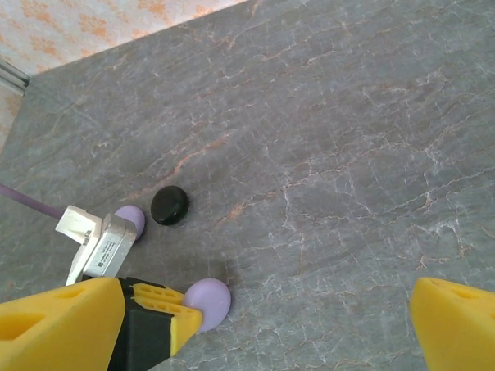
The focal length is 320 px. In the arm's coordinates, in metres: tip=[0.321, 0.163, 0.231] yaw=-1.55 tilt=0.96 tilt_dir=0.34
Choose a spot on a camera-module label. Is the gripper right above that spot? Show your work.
Camera-module label: pixel (105, 256)
Where the gripper would land: (371, 311)
Gap right in the picture: about -0.167 m
Gap up in the picture: about 0.036 m
Picture right, in the arm's axes = (cos(yaw), sin(yaw)) = (cos(-1.55), sin(-1.55)) = (0.021, -1.000)
Picture up, in the arm's axes = (-sin(yaw), cos(yaw)) = (1.000, 0.021)
Move = gap right * picture right + gap up * picture up = -0.167 * (0.021, -1.000) + 0.036 * (1.000, 0.021) = (0.032, 0.168) m
New position = tip + move = (0.321, 0.163) + (0.032, 0.168) = (0.353, 0.331) m
Distance to move = sqrt(0.032^2 + 0.168^2) = 0.171 m
Lined up (within 0.02 m)? 0.171 >= 0.02, so no
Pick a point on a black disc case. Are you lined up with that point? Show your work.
Black disc case: pixel (170, 205)
Where the gripper would land: (371, 311)
Gap right in the picture: about -0.210 m
Gap up in the picture: about 0.118 m
Picture right, in the arm's axes = (cos(yaw), sin(yaw)) = (cos(-1.55), sin(-1.55)) = (0.021, -1.000)
Picture up, in the arm's axes = (-sin(yaw), cos(yaw)) = (1.000, 0.021)
Move = gap right * picture right + gap up * picture up = -0.210 * (0.021, -1.000) + 0.118 * (1.000, 0.021) = (0.114, 0.212) m
New position = tip + move = (0.321, 0.163) + (0.114, 0.212) = (0.435, 0.375) m
Distance to move = sqrt(0.114^2 + 0.212^2) = 0.241 m
Lined up (within 0.02 m)? 0.241 >= 0.02, so no
